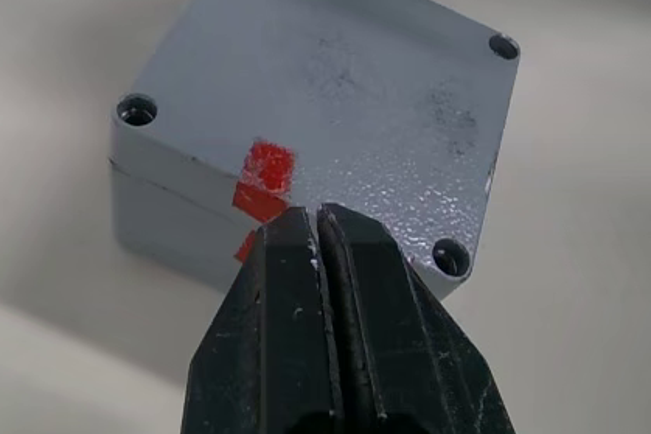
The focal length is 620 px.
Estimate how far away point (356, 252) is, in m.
0.077
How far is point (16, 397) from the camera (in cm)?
12.8
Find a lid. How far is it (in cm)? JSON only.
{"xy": [336, 111], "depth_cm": 12.3}
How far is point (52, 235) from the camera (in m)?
0.148
